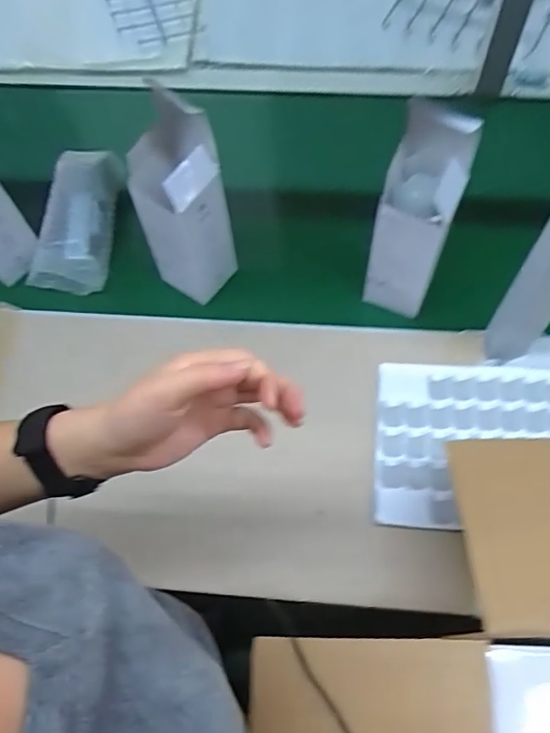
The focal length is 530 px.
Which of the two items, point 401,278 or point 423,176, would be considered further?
point 401,278

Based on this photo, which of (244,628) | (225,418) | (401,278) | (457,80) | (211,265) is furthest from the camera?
(457,80)

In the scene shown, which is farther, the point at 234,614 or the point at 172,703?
the point at 234,614

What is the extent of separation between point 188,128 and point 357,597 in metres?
0.50

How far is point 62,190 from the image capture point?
757mm

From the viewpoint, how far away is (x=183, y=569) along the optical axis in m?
0.53

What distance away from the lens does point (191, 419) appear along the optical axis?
1.077ft

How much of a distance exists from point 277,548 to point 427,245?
1.173ft

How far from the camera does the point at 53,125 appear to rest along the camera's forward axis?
0.94 meters

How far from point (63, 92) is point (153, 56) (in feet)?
0.51

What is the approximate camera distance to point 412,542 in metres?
0.55

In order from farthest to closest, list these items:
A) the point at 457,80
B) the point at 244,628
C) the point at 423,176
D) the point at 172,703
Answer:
the point at 457,80, the point at 423,176, the point at 244,628, the point at 172,703

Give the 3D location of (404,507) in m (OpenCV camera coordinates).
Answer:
(0.143, 0.158, 0.565)

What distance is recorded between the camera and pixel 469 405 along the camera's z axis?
2.023 ft

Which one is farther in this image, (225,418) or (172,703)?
(225,418)

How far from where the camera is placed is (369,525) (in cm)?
56.0

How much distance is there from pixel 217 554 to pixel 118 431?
28.5 cm

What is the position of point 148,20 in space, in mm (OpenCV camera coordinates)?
(-195, -523, 935)

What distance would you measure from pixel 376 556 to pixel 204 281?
0.42 m

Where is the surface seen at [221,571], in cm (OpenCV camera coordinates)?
(-5.8, 21.9, 53.7)

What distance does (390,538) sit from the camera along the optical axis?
1.816 ft

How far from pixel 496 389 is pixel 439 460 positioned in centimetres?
11.5

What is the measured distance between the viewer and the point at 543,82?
87.3 centimetres
